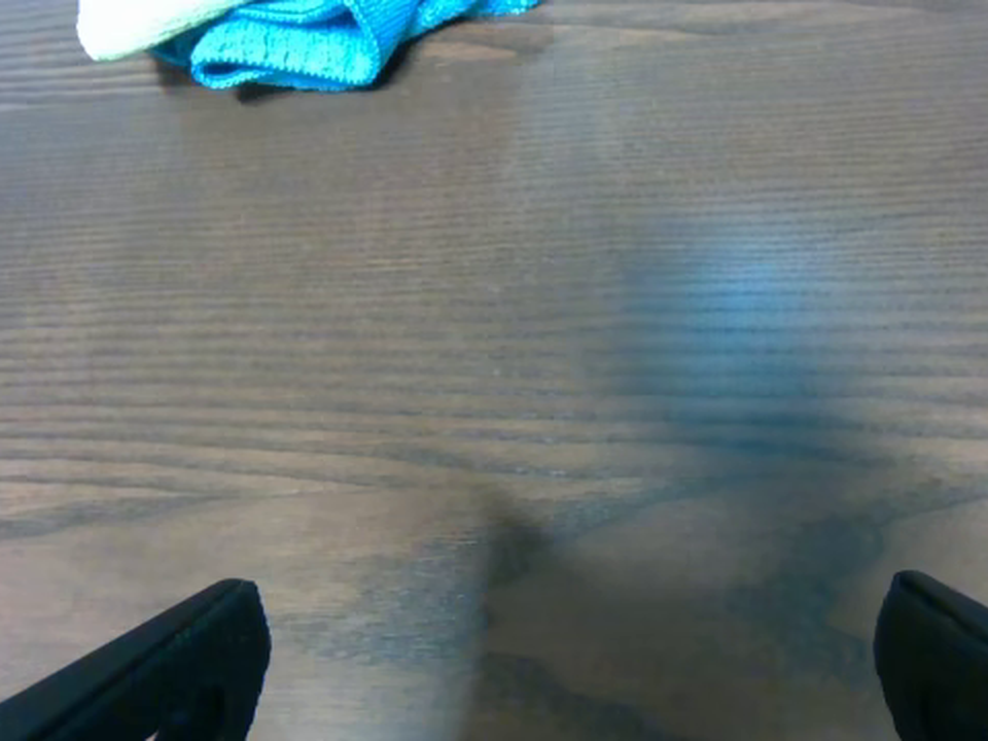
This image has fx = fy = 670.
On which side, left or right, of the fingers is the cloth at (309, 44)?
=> Left.
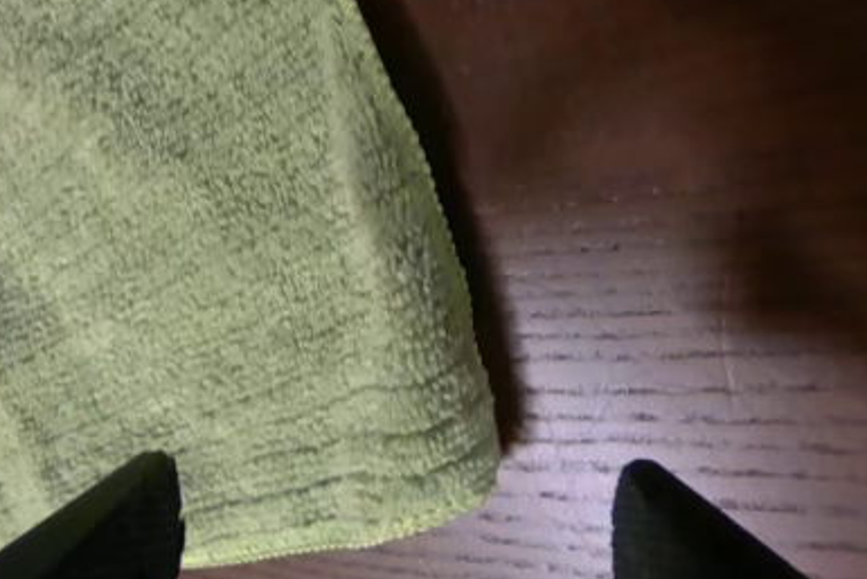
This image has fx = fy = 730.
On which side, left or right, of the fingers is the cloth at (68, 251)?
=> Left.
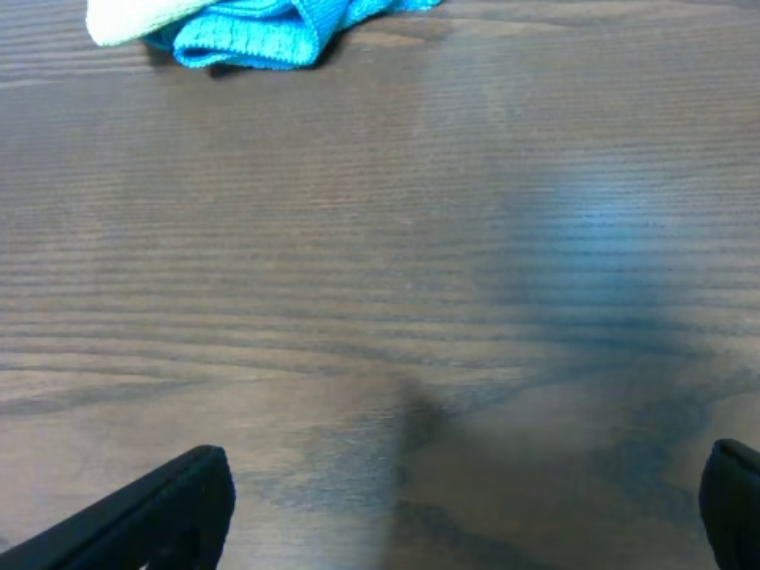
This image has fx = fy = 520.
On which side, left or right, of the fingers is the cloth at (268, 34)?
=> Left.
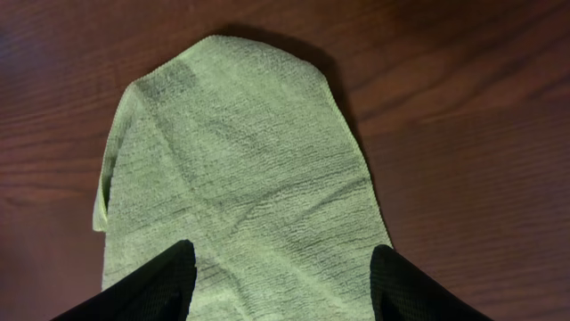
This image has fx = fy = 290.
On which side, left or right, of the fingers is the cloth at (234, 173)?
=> Left.
